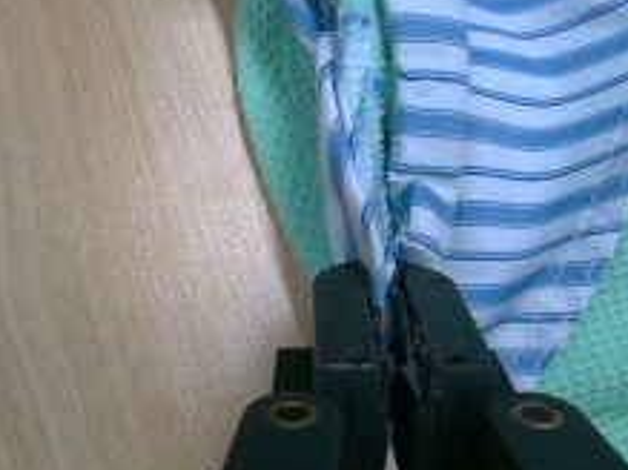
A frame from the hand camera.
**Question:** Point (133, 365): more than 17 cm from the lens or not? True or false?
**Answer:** false

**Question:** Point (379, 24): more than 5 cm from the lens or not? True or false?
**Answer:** true

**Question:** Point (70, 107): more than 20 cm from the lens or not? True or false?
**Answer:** false

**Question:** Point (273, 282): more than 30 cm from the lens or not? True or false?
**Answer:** false

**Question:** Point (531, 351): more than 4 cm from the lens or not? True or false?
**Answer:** true

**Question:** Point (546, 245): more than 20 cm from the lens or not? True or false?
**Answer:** false

